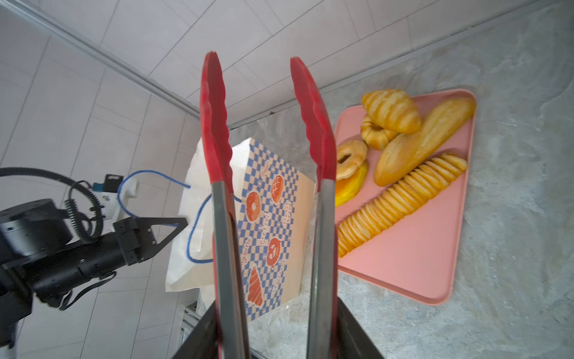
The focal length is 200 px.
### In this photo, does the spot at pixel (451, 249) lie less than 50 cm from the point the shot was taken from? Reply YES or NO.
YES

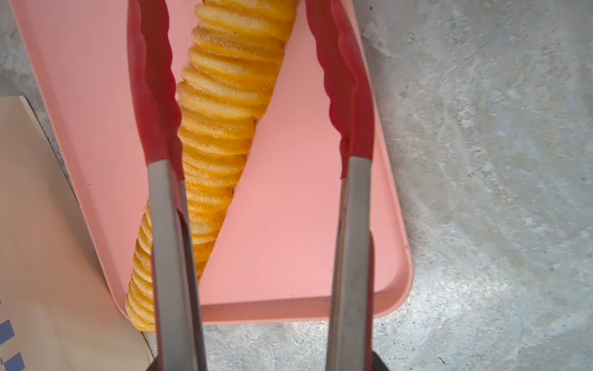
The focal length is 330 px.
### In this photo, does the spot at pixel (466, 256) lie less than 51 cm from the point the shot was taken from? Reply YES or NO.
YES

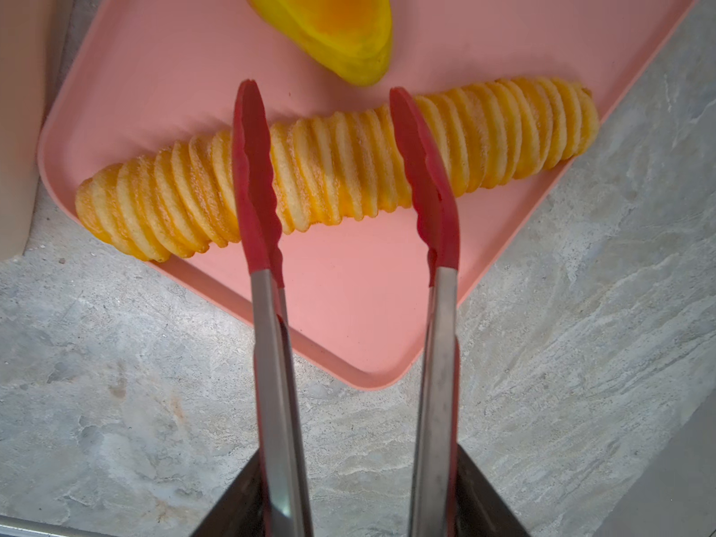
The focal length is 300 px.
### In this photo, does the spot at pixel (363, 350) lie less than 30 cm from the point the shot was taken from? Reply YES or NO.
YES

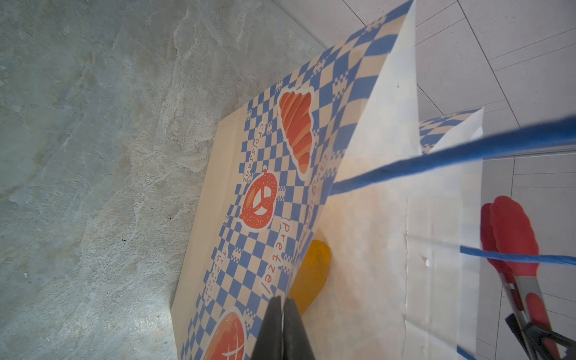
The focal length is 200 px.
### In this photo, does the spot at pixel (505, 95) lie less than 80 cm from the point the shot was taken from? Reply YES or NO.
YES

